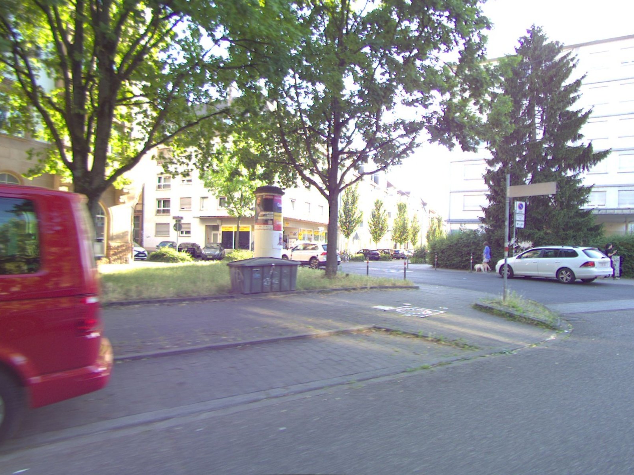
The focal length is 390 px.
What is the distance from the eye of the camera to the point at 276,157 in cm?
1488

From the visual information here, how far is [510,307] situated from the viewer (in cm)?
859

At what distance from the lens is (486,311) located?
8.63m

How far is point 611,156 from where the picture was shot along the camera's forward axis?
112ft

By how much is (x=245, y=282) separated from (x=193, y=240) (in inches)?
1337

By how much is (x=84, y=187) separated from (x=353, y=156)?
25.6ft

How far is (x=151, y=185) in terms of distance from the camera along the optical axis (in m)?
44.4

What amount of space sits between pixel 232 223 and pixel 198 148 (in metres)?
25.1

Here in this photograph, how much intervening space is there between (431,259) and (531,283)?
13.0m

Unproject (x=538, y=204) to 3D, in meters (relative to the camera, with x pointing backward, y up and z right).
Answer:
(-22.63, 1.84, 12.61)

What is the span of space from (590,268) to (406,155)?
27.0ft

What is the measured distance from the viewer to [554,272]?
53.6ft

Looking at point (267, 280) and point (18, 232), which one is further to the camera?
point (267, 280)

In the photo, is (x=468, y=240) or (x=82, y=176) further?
(x=468, y=240)

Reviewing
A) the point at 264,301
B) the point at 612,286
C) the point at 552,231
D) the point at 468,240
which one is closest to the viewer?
the point at 264,301

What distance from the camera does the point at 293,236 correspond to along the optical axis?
4248 cm

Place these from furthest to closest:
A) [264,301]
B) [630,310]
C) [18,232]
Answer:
[630,310]
[264,301]
[18,232]

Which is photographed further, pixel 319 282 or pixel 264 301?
pixel 319 282

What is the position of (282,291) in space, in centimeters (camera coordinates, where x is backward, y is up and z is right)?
(-1007, -136, -91)

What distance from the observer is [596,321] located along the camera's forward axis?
8.20m

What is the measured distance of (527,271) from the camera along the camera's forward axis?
683 inches

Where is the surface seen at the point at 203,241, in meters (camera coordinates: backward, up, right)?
(-41.32, -0.37, -12.14)

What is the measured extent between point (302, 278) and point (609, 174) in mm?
34717
